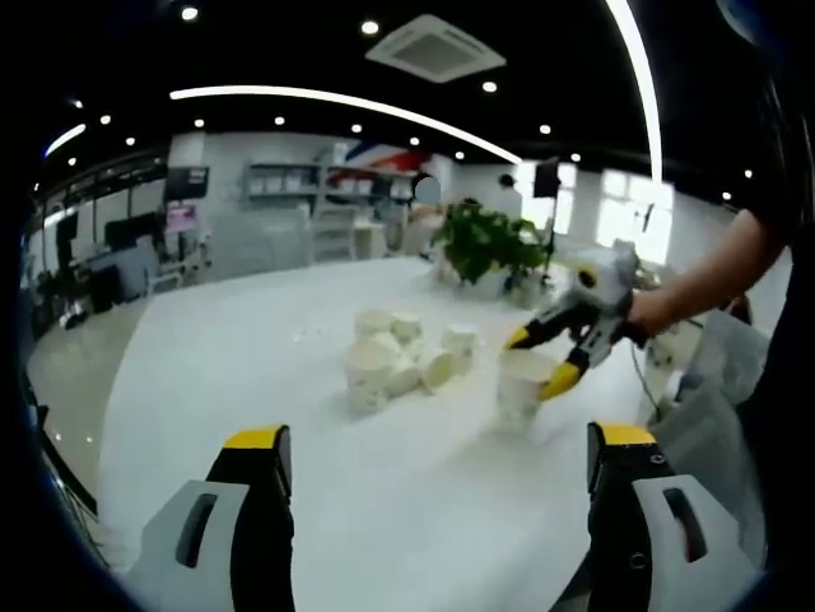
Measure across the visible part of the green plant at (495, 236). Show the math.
Real span ≈ 29.1 cm
Opposite edges: (447, 257), (530, 222)
Span in pixels = sqrt((530 - 447)^2 + (257 - 222)^2) = 90 px
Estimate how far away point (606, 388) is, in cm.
44.9
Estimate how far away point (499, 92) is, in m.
2.80
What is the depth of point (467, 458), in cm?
29.9
